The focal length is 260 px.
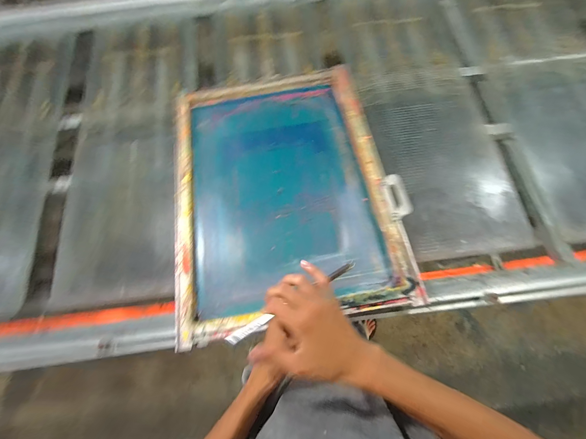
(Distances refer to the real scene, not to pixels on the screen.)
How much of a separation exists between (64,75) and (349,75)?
3.469ft

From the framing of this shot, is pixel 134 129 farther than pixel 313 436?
Yes

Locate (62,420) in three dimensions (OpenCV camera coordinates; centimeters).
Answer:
(-118.7, 103.7, 135.4)

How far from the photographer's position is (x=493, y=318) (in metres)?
1.346

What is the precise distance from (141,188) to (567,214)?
49.80 inches

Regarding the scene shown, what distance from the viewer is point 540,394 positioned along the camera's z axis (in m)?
1.267

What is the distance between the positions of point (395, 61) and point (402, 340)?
1.270 meters

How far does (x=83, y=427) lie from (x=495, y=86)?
240.5 centimetres

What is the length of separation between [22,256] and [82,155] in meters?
0.365

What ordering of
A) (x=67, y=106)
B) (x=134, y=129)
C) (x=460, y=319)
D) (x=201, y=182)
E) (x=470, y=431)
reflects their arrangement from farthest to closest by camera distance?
(x=460, y=319)
(x=67, y=106)
(x=134, y=129)
(x=201, y=182)
(x=470, y=431)

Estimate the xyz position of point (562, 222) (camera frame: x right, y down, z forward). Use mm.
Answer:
(768, 8, 751)

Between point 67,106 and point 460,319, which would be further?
point 460,319

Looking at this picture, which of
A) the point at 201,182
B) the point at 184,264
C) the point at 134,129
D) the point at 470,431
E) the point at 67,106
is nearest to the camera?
the point at 470,431

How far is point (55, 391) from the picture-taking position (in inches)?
51.85

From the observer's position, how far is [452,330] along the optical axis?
1.341 meters

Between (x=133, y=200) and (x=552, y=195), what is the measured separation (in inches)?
50.18

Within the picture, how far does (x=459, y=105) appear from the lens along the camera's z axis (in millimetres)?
842

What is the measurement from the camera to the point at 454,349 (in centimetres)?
133.1

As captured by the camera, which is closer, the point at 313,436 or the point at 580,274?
the point at 313,436

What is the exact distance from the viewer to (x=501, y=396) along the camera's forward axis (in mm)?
1291

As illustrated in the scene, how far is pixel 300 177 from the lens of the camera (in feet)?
2.609

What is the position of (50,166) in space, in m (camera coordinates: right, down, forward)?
(-0.886, -0.196, 0.963)

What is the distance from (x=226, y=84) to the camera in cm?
97.5
